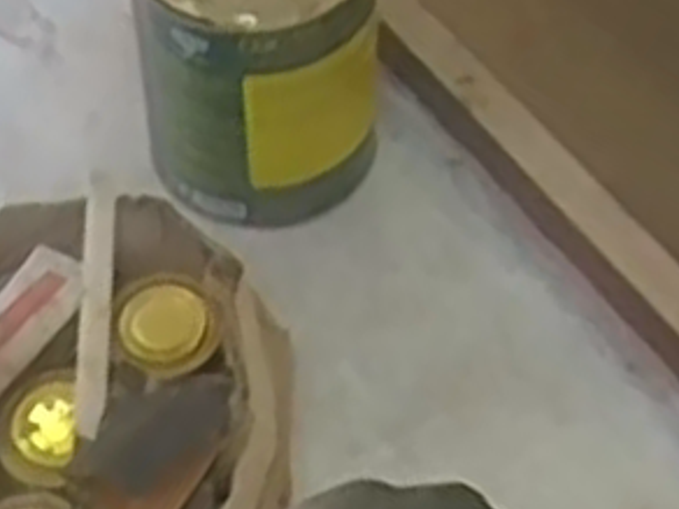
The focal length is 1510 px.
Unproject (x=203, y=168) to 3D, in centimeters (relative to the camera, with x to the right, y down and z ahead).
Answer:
(-9.1, -5.7, 100.2)

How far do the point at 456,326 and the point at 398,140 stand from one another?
0.159 metres

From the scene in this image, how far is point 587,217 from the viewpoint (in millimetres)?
984

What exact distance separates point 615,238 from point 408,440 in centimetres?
18.6

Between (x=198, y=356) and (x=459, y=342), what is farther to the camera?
(x=459, y=342)

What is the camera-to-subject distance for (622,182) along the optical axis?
5.318ft

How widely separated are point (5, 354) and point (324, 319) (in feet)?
0.692

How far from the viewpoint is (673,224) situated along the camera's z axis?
5.274ft

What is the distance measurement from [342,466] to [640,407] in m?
0.189

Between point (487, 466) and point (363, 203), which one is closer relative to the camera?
point (487, 466)

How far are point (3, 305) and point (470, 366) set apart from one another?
11.89 inches

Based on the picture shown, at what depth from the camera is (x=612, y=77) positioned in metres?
1.665

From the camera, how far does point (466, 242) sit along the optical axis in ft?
3.417

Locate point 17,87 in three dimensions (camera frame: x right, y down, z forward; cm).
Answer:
(-24.2, -12.5, 112.2)

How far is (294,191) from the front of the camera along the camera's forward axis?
1021 mm

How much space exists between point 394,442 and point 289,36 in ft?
0.857

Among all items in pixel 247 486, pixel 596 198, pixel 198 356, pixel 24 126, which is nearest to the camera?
pixel 247 486

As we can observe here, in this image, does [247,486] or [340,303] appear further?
[340,303]

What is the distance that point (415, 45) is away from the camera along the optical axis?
108.3 centimetres

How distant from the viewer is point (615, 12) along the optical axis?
1706mm

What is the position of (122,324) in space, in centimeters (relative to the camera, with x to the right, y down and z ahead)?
(-12.8, 4.1, 88.9)

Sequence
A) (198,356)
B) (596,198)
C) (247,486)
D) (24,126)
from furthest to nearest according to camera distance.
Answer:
(24,126), (596,198), (198,356), (247,486)

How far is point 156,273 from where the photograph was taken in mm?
946
